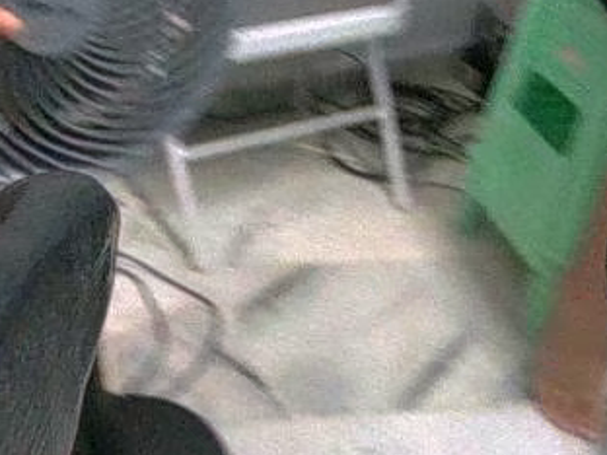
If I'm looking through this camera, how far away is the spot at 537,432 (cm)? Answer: Roughly 108.6 cm.
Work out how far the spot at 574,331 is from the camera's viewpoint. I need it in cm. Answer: Roughly 101.9 cm.
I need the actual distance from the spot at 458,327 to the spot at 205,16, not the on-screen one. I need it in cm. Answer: It comes to 81.1 cm.
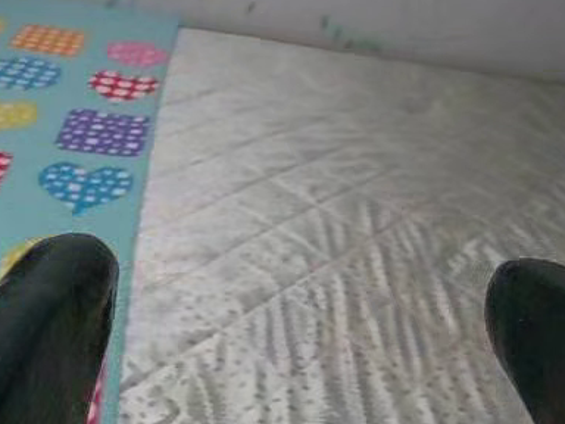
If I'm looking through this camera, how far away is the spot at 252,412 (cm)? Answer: Roughly 56.7 cm.
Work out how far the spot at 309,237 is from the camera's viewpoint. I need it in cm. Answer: Roughly 82.3 cm.
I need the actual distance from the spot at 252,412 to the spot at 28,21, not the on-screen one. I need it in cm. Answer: It comes to 103.2 cm.
